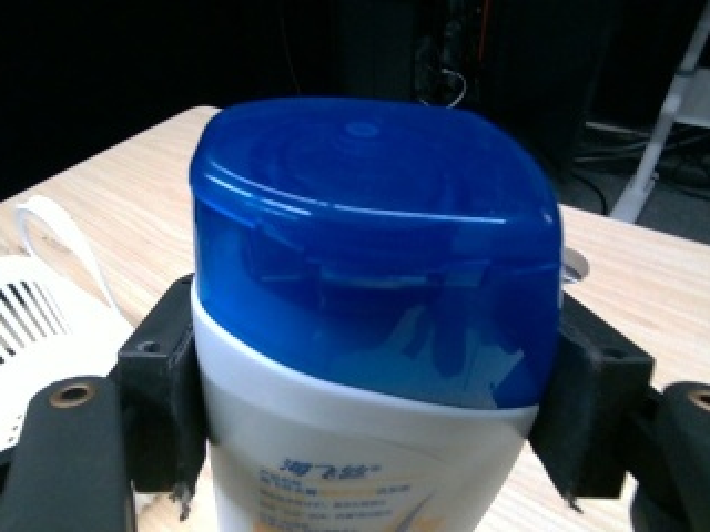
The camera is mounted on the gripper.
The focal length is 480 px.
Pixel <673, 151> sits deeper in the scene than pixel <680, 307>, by 143.9 cm.
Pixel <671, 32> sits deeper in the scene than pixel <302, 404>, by 155.6 cm.
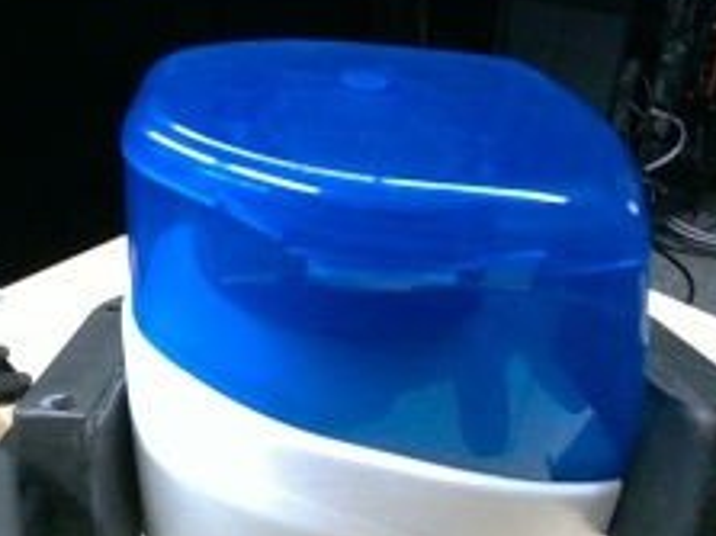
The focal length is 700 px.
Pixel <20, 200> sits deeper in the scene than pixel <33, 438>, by 86.7 cm.
